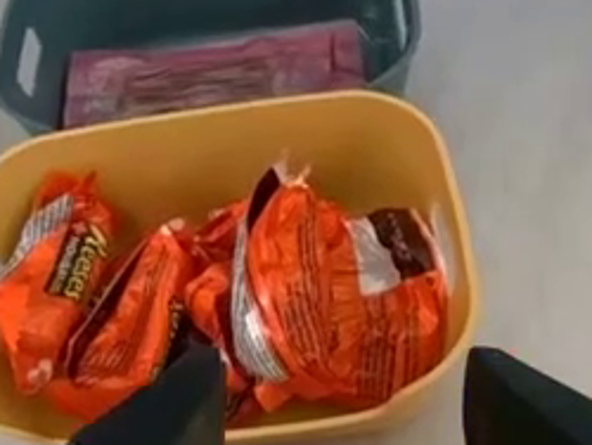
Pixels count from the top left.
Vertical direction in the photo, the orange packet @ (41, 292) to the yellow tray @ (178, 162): up.
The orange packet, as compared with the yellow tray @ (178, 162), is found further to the left in the image.
